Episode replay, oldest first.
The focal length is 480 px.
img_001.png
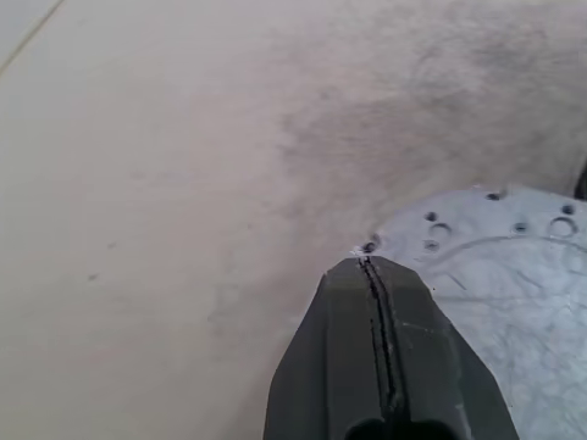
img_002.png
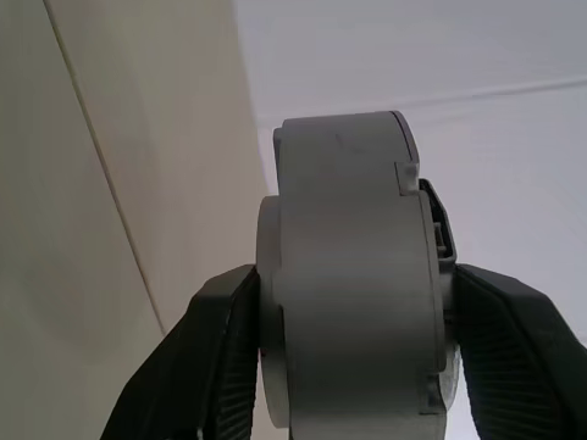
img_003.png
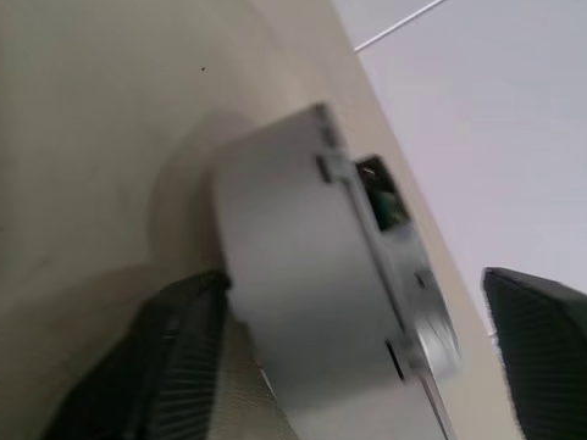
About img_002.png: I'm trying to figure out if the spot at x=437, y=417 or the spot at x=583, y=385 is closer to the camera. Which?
The nearer one is the spot at x=583, y=385.
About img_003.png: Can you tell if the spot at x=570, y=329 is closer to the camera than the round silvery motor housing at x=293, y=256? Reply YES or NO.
YES
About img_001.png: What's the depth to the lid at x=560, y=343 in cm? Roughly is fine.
The lid at x=560, y=343 sits about 9 cm away.
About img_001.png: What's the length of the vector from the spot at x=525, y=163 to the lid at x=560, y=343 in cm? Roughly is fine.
Straight line: 8 cm.
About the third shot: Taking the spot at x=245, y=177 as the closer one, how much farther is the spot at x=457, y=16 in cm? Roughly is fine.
Approximately 36 cm.
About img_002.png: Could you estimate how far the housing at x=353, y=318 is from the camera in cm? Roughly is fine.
Close to 8 cm.
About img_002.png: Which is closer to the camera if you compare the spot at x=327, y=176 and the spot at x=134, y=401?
That's the spot at x=134, y=401.
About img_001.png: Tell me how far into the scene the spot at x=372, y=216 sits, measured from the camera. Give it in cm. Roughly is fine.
Roughly 15 cm.
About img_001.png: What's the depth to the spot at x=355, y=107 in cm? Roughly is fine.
The camera is 17 cm from the spot at x=355, y=107.
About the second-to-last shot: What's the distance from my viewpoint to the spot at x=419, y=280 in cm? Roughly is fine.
Maybe 8 cm.
